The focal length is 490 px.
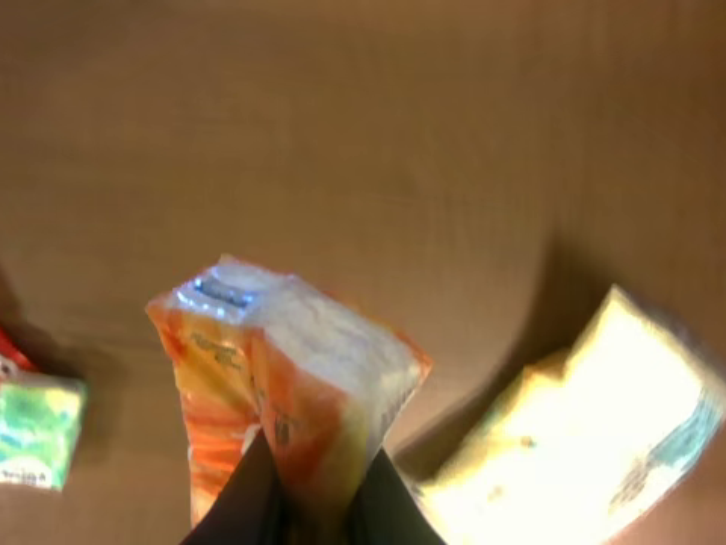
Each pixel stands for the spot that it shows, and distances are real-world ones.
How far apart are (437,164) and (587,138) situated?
0.383 feet

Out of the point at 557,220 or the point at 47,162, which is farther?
the point at 557,220

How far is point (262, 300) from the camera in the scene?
0.296 feet

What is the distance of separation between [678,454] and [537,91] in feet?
0.90

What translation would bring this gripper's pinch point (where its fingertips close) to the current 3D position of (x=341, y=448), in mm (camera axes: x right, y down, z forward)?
(7, -9, -23)

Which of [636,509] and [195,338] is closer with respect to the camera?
[195,338]

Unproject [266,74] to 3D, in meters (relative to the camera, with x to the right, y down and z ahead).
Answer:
(-0.070, -0.144, 0.351)

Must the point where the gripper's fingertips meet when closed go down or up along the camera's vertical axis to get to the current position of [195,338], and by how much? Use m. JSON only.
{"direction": "up", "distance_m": 0.022}

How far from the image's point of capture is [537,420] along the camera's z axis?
36.2 centimetres

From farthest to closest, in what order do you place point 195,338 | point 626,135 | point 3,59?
point 626,135 > point 3,59 > point 195,338

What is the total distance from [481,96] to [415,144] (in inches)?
2.43

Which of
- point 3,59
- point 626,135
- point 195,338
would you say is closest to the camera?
point 195,338

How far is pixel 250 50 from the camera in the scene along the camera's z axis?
0.35 m

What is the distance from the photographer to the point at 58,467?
1.039 ft

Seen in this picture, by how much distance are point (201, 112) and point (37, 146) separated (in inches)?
4.79

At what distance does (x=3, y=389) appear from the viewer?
0.31 m

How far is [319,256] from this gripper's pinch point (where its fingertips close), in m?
0.27

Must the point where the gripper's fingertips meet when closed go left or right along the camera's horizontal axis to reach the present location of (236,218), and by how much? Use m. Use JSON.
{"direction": "left", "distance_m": 0.083}

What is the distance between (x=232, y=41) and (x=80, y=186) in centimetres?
15.3

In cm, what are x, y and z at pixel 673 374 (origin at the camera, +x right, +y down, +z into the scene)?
(20.7, 6.8, 34.9)

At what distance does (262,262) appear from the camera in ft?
1.17

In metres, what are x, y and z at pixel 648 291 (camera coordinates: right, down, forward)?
(0.219, 0.015, 0.401)

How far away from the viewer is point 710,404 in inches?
13.90

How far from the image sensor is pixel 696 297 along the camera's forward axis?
0.41m

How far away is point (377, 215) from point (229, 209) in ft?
0.36

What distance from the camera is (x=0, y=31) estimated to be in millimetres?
323
